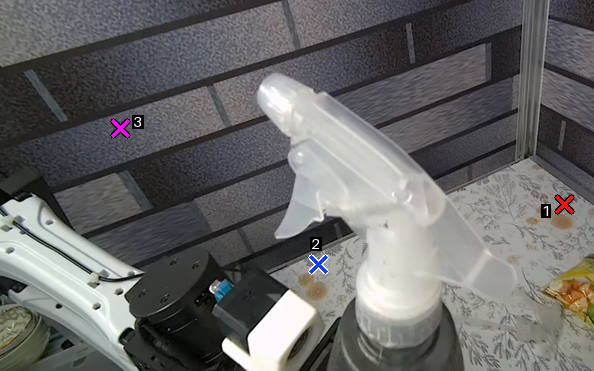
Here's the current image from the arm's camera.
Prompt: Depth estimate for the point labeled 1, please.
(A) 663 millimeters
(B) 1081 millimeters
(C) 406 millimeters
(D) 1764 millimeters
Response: (A)

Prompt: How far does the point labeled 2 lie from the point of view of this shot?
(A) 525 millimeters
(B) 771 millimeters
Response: (B)

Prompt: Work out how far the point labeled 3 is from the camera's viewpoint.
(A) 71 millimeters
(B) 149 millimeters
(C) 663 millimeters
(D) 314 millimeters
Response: (C)

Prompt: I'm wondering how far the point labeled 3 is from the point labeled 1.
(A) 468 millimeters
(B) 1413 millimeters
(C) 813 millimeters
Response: (C)

